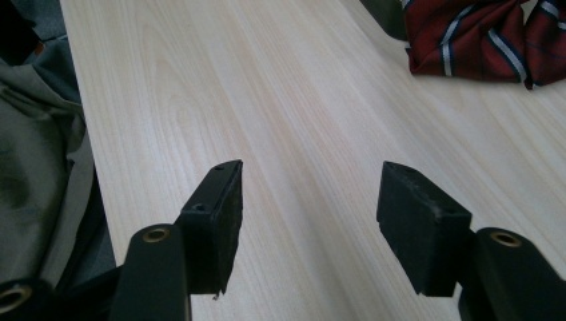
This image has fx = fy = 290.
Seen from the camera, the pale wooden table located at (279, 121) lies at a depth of 199 mm.
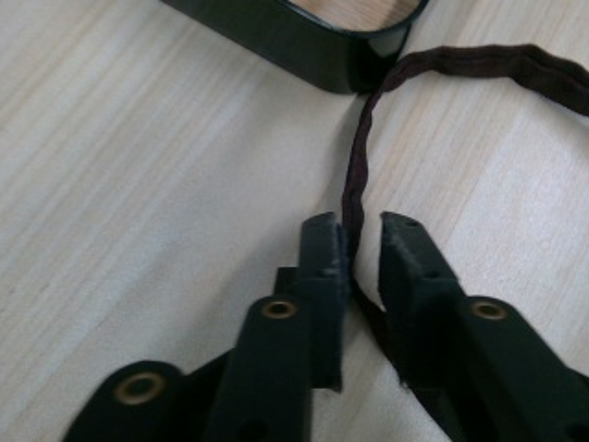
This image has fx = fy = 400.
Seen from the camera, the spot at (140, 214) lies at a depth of 119 mm.
